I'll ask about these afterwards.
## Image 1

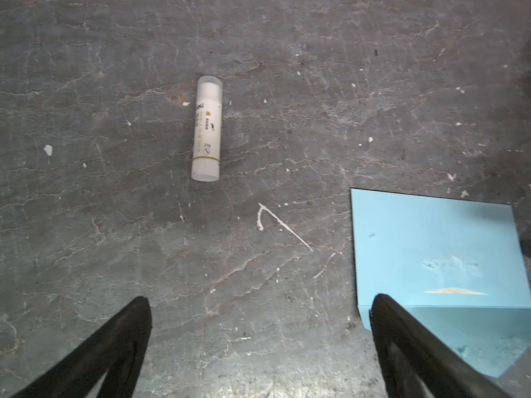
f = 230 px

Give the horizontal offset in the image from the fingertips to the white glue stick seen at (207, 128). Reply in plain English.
0.049 metres to the left.
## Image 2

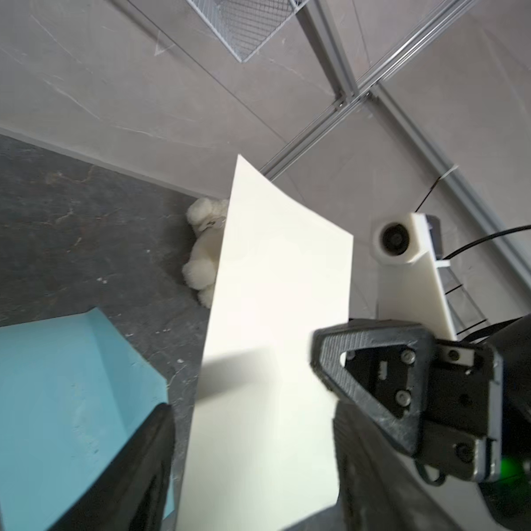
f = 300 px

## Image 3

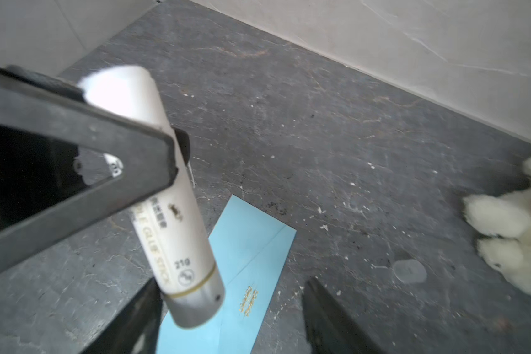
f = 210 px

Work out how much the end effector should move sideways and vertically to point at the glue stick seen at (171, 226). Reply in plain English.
Just 0.021 metres to the left and 0.036 metres up.
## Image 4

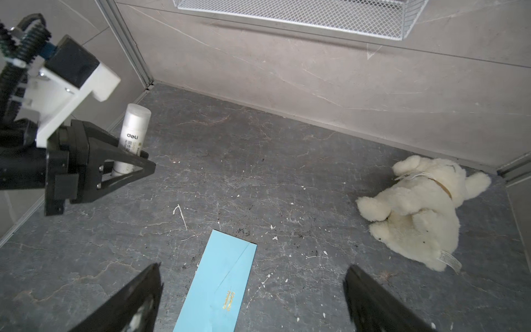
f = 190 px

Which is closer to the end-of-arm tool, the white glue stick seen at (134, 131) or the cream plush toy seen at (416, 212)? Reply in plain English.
The white glue stick sits closer.
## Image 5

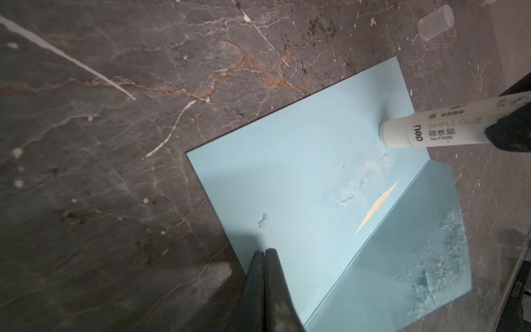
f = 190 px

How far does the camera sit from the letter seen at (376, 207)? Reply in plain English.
0.147 metres.
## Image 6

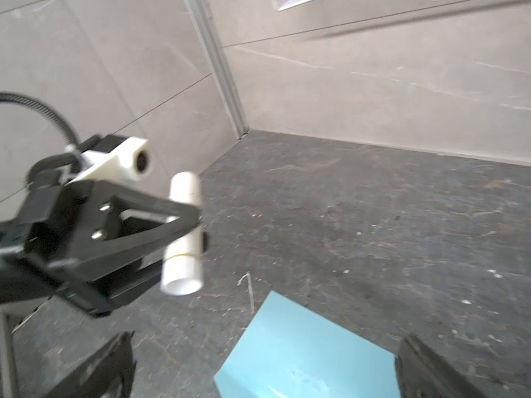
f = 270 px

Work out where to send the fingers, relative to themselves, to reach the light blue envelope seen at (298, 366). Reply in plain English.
Should be 0.040 metres to the right, 0.220 metres down and 0.130 metres forward.
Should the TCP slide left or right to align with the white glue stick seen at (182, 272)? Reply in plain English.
For the white glue stick seen at (182, 272), it's left.
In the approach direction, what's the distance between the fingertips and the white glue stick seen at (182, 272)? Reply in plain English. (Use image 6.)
0.073 metres in the pointing direction.
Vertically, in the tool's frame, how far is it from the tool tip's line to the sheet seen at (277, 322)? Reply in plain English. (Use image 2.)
The sheet seen at (277, 322) is 0.004 metres up.
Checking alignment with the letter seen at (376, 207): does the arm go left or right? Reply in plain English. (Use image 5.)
Should be right.
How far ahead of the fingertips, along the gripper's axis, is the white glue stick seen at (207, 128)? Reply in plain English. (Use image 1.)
Roughly 0.155 metres.
